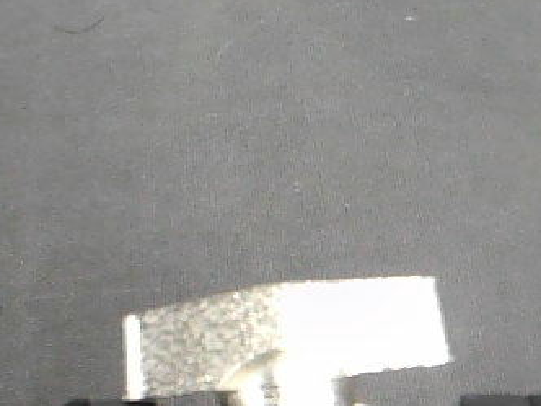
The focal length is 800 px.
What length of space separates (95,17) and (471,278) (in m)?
0.37

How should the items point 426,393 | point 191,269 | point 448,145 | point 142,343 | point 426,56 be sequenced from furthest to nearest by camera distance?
point 426,56 → point 448,145 → point 191,269 → point 426,393 → point 142,343

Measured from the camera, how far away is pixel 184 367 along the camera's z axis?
10.5cm

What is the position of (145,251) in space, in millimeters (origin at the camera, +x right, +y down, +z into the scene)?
(-83, 33, 536)

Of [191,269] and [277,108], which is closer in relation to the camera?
[191,269]

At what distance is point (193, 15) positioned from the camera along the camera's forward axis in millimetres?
657

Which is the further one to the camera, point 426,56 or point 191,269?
point 426,56

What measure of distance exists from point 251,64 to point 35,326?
25.5cm

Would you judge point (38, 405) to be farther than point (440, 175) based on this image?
No

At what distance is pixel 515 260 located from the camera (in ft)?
1.70

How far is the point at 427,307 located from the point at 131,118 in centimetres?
50.9

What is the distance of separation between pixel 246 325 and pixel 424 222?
44.6 cm

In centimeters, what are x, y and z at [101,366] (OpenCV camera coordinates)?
(-10.3, 10.0, 49.3)

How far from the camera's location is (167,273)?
0.53 metres

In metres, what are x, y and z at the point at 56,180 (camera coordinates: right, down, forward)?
(-0.151, -0.016, 0.572)

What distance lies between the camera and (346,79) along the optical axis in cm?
61.0

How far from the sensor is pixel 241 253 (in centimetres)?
53.2

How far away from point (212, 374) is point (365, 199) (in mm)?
454

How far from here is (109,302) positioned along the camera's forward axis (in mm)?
516

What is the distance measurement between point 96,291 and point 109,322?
0.081 feet

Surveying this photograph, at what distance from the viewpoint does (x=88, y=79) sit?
624 millimetres

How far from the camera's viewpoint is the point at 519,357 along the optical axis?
48.0 centimetres

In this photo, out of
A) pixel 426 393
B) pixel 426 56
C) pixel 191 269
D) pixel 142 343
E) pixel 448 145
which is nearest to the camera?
pixel 142 343
